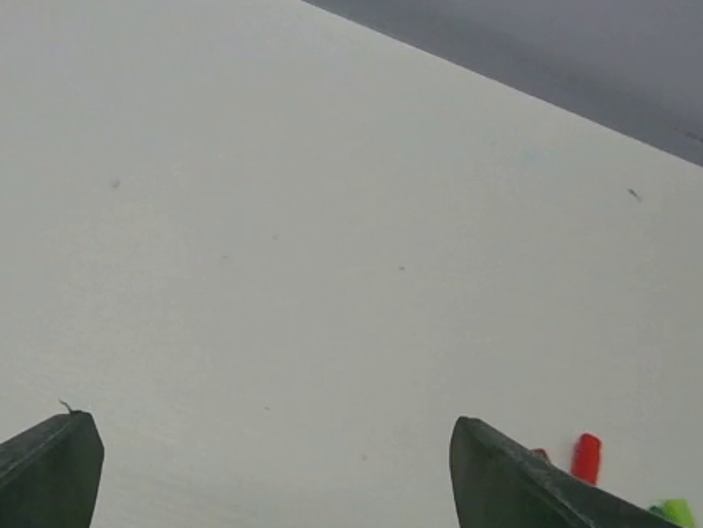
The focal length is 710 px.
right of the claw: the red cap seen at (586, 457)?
Yes
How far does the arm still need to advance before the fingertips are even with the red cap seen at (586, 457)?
Estimated 107 mm.
